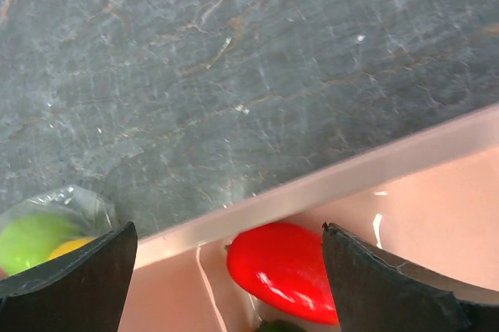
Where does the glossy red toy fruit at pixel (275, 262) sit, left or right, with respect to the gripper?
The answer is right.
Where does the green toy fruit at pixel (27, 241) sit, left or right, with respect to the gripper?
The answer is left.
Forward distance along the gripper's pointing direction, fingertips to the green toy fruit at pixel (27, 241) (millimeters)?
The green toy fruit at pixel (27, 241): 78 mm.
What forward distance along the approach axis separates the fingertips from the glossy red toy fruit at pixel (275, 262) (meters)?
Estimated 0.025 m.
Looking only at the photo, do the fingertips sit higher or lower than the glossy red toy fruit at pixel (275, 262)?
In the photo, the fingertips appear higher than the glossy red toy fruit at pixel (275, 262).
